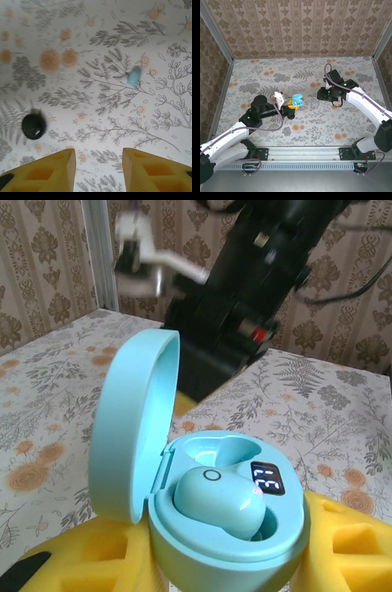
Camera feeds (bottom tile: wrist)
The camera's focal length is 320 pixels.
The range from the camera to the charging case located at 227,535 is 64 mm.
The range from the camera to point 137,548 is 63 mm.
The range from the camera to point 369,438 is 464 mm.
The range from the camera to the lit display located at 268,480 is 84 mm.
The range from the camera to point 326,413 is 511 mm.
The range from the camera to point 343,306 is 638 mm.
